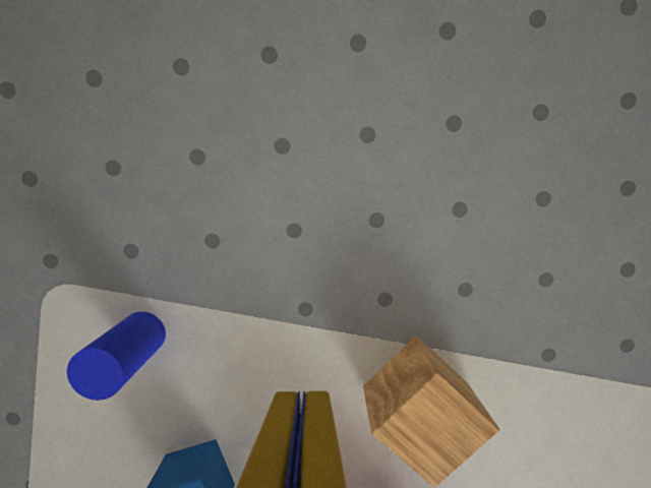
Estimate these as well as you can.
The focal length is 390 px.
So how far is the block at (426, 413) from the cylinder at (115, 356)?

~155 mm.

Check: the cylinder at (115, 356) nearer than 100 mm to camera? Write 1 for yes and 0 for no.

0

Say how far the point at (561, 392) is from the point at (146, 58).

~316 mm.

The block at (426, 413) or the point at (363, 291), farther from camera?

The point at (363, 291).

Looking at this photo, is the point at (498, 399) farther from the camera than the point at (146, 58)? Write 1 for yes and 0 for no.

1

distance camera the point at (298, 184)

~225 mm.

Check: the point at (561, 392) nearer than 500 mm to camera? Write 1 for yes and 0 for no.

1

